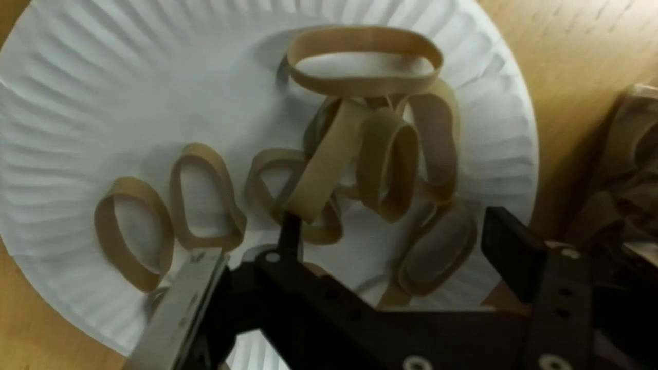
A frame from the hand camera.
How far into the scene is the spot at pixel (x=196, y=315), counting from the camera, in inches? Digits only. 3.6
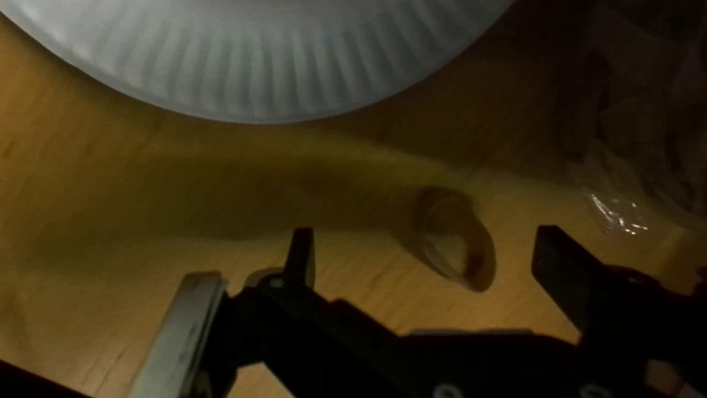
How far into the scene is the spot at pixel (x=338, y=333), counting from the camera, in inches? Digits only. 3.4
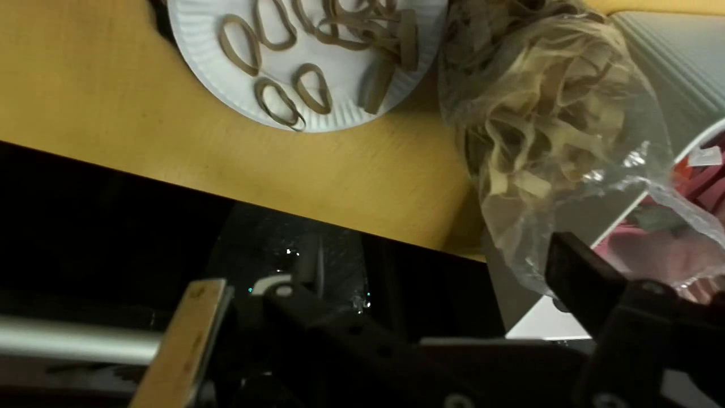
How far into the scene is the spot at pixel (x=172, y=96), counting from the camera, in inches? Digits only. 15.7
